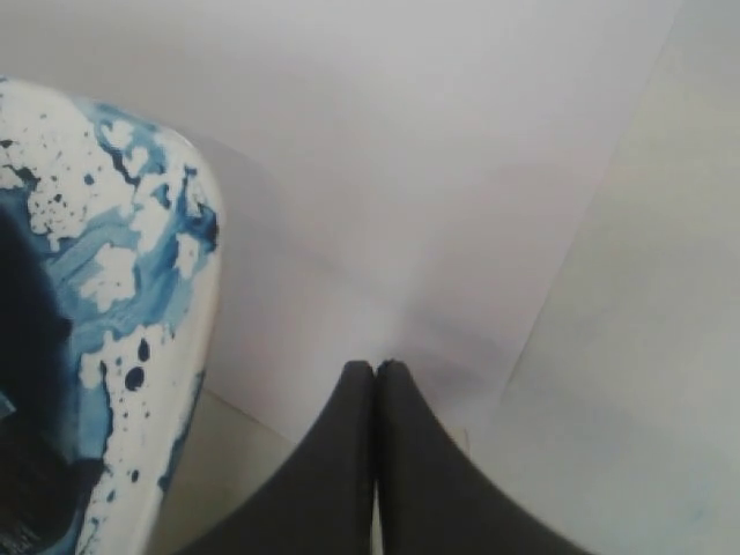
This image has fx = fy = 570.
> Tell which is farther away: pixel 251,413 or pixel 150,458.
Pixel 251,413
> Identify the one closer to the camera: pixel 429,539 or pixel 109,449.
Pixel 429,539
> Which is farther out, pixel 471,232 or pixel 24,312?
Pixel 471,232
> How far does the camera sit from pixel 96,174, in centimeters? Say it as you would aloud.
Fourteen centimetres
